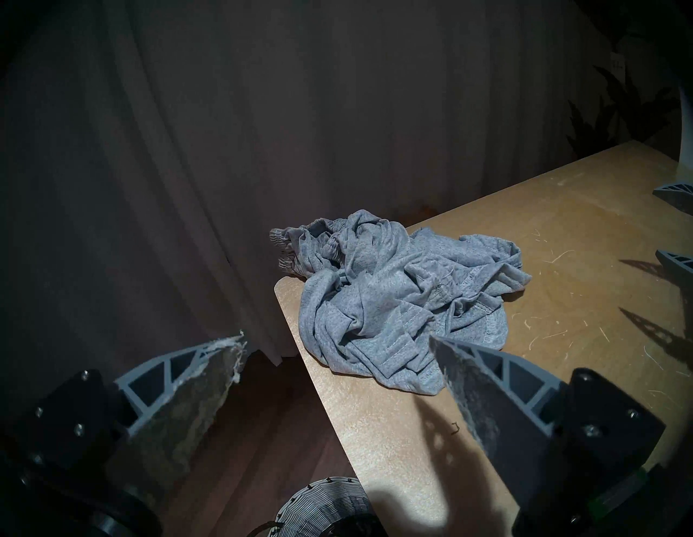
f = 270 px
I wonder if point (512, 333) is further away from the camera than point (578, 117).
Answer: nope
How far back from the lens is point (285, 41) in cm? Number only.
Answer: 58.4
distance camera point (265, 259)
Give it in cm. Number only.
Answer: 86.4
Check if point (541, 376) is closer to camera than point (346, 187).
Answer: yep
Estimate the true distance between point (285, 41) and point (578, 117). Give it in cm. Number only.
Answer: 121.7
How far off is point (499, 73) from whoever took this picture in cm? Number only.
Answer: 82.7
